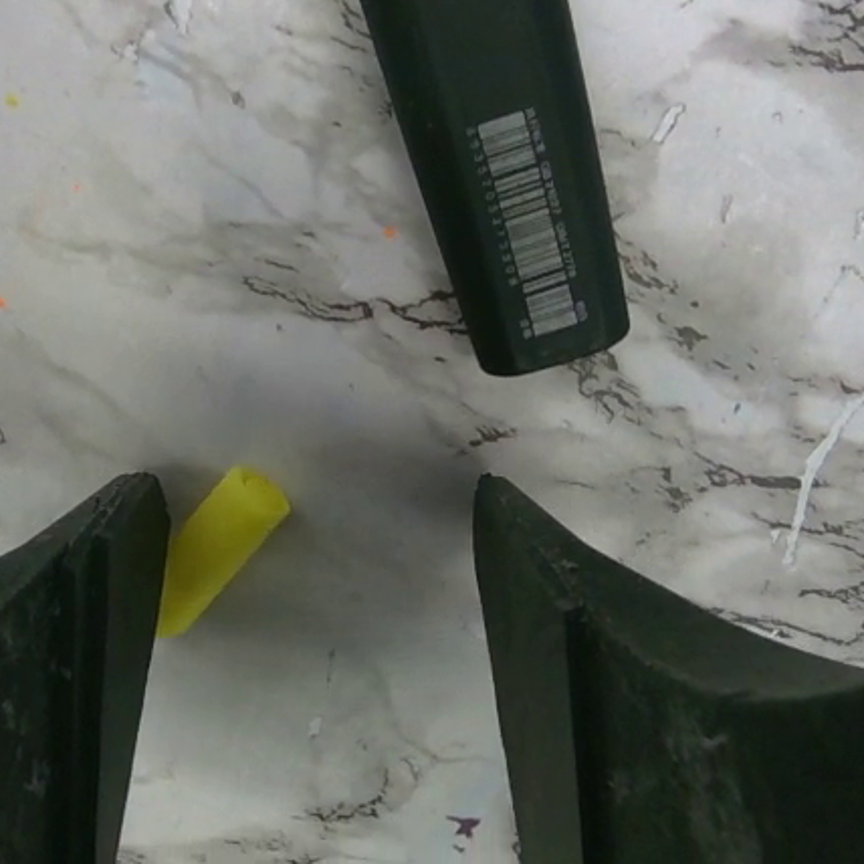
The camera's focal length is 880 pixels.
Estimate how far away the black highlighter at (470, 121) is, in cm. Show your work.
Real size ≈ 2.6 cm
Edges: (404, 143), (584, 85)
Size in the image = sqrt((584 - 404)^2 + (143 - 85)^2) = 189 px
Distance = focal length * real size / size in the image = 880 * 2.6 / 189 = 12.1 cm
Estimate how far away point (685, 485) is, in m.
0.151
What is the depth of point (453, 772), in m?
0.171
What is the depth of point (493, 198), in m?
0.123
